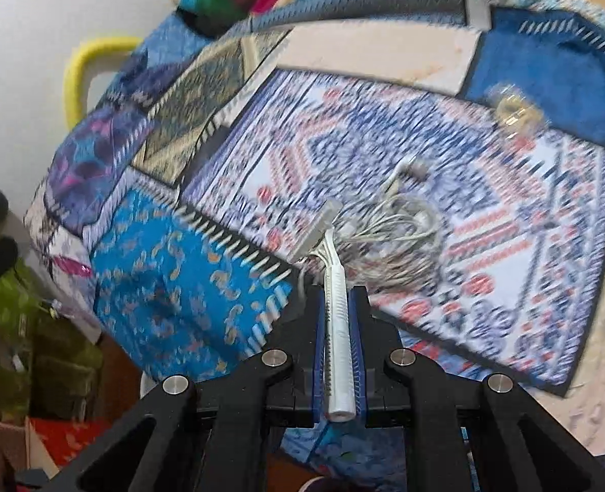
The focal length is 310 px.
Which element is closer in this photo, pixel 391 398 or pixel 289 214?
pixel 391 398

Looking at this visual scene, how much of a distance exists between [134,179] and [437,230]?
33.0 centimetres

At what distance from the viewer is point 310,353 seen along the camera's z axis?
0.272 feet

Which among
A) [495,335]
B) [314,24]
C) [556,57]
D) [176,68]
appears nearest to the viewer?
[495,335]

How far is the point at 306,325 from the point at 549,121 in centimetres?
22.0

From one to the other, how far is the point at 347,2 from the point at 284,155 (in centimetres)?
29.0

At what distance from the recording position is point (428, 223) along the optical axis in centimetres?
18.0

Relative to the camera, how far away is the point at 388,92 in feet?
0.742

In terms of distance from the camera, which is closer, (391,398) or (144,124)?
(391,398)

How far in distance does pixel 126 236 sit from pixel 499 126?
1.158ft

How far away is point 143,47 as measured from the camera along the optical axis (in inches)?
21.18

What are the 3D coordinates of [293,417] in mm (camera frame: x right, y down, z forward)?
(-3, 41, 67)

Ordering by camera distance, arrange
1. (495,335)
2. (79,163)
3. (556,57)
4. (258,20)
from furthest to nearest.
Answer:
(258,20)
(79,163)
(556,57)
(495,335)

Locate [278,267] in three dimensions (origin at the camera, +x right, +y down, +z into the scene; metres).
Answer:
(-0.016, 0.014, 0.212)

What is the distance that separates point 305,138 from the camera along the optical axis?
0.242 meters

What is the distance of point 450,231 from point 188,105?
1.087ft

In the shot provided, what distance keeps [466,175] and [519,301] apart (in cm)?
8.7

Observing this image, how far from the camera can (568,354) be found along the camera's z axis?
0.120 meters

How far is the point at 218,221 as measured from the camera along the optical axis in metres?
0.248

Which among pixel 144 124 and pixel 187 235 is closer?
pixel 187 235

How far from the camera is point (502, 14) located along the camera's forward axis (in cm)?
22.1

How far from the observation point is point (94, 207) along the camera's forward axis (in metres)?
0.346

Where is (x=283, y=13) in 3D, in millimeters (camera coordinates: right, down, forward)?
(-41, -387, 425)
